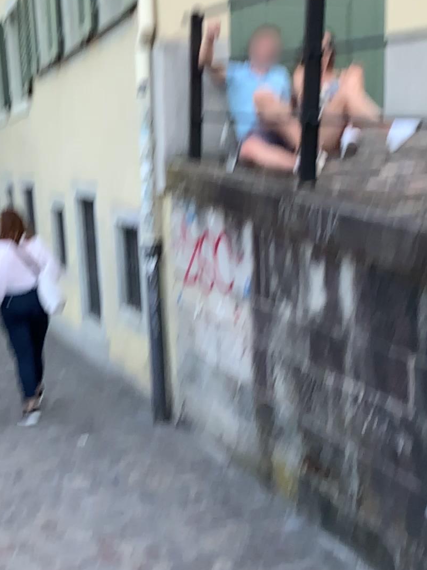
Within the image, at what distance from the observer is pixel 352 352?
3500 mm

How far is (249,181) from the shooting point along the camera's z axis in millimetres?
4361

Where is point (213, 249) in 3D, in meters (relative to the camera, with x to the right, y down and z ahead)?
(0.00, -0.21, 4.99)

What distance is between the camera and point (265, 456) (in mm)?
4484

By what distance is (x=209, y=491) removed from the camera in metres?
4.72

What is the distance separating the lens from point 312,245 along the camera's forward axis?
12.0 ft

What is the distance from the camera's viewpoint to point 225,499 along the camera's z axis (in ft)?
15.0

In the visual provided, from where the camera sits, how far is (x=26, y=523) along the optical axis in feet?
14.4

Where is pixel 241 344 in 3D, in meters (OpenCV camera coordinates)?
(0.16, 0.33, 4.70)

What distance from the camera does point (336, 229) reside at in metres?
3.42

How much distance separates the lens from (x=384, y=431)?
130 inches
